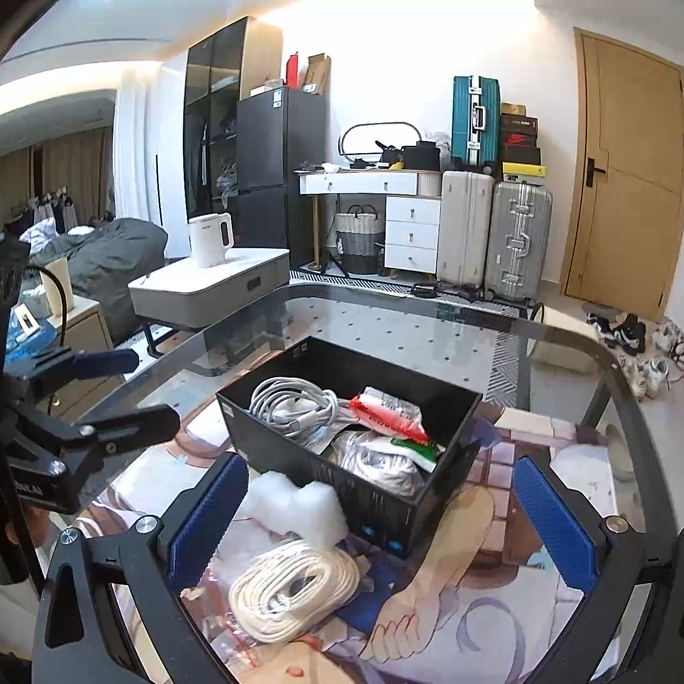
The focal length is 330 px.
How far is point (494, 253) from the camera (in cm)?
172.9
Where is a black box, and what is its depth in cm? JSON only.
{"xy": [511, 122], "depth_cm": 141.7}
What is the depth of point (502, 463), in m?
0.277
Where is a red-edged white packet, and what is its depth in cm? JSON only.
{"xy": [385, 413], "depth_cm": 23.7}
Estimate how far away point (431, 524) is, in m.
0.216
